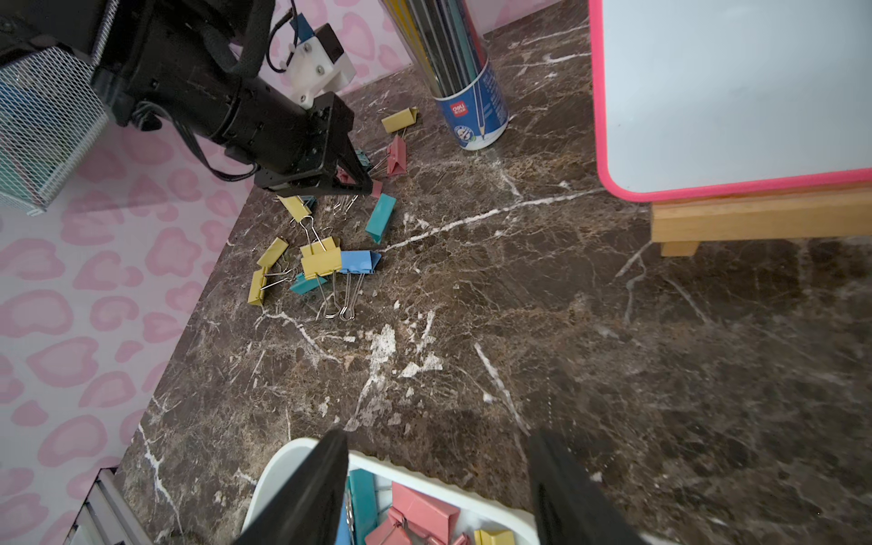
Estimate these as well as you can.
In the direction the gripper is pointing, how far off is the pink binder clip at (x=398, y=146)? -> 37.4 cm from the fingertips.
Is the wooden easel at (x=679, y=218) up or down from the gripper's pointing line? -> In the gripper frame, pointing straight at the wooden easel at (x=679, y=218) requires the gripper to move up.
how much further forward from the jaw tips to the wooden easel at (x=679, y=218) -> 10.3 cm or so.
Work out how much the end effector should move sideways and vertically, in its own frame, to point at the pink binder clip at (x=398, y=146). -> To center the pink binder clip at (x=398, y=146) on the tool axis, the gripper moves 5.0 cm left and 4.8 cm up.
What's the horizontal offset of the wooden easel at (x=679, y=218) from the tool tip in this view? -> Roughly 13.6 cm right for the wooden easel at (x=679, y=218).
